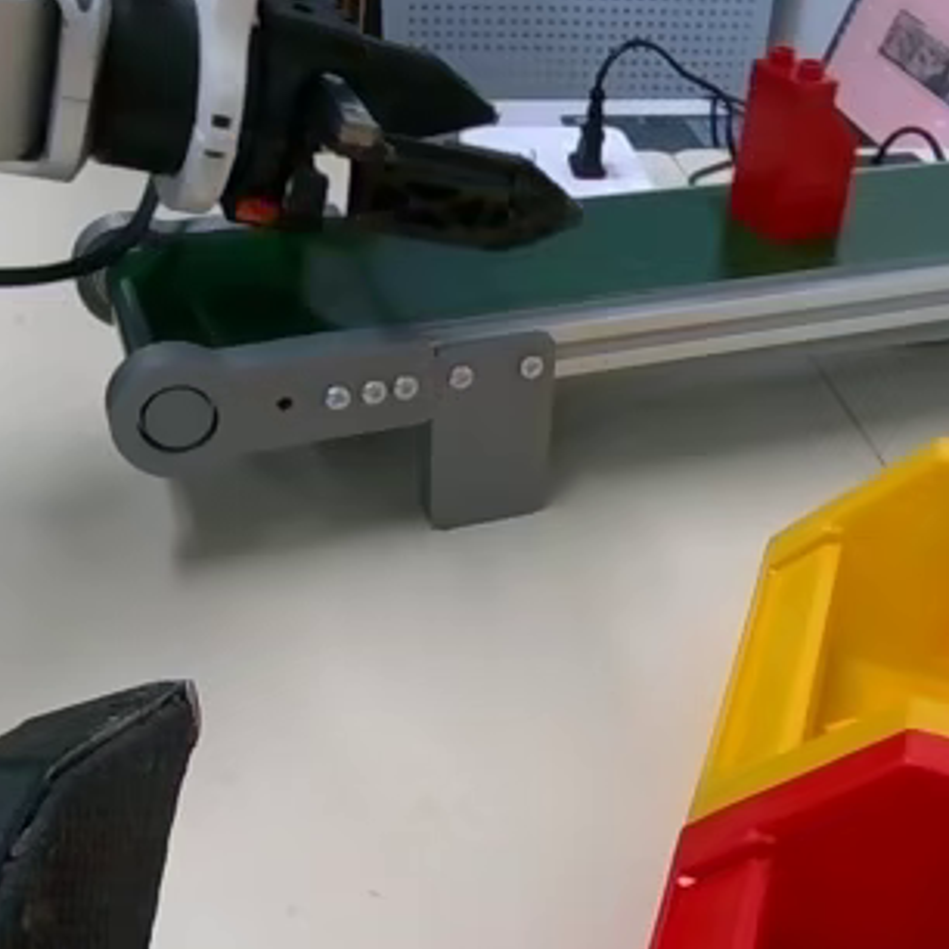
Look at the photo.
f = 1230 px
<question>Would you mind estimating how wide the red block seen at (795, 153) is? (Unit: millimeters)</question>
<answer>The red block seen at (795, 153): about 42 mm.</answer>
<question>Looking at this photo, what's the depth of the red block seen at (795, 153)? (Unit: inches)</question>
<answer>16.9 in.</answer>
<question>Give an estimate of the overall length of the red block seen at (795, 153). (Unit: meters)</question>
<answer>Roughly 0.061 m at its longest.</answer>
